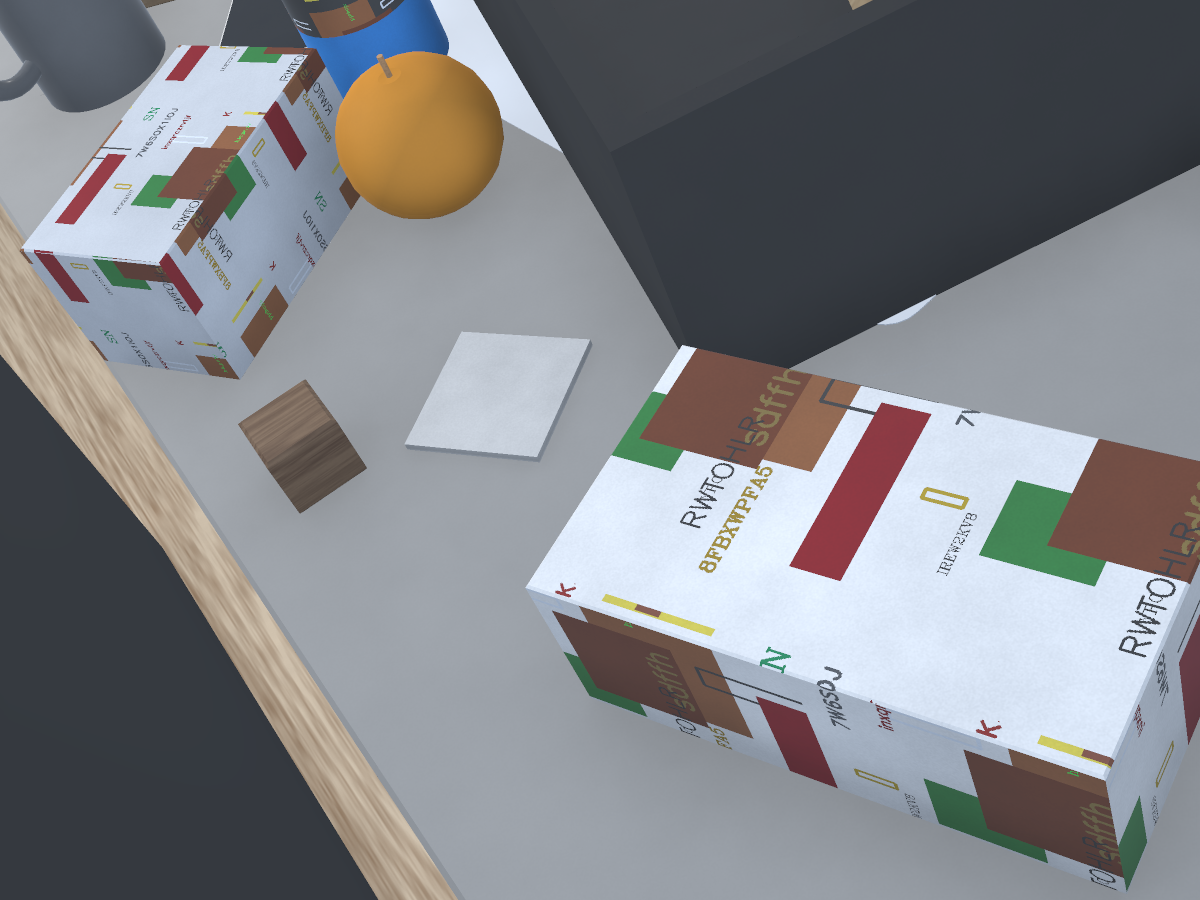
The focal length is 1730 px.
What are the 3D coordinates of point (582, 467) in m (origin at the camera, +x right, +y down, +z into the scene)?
(-0.006, 0.006, 0.607)

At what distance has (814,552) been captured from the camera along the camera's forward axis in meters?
0.47

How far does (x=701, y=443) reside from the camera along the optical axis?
0.51 meters

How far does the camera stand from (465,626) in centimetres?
57.8

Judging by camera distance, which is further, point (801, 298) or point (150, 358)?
point (150, 358)

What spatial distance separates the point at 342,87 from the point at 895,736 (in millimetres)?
455

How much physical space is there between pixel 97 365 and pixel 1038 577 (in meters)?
1.82

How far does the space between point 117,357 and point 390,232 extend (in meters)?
0.12

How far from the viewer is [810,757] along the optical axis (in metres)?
0.49

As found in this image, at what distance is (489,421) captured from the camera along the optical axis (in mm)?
631

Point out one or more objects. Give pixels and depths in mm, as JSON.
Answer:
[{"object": "box", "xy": [200, 210], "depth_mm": 660}]

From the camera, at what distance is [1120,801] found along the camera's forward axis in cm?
42.3

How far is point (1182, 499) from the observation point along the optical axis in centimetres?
44.8

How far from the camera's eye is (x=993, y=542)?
45.7 centimetres

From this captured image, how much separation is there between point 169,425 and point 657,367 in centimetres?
20.4

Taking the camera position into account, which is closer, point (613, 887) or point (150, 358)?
point (613, 887)

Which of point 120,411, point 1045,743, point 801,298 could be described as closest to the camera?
point 1045,743

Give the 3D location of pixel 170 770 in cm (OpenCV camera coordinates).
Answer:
(-23.8, 17.8, 95.8)
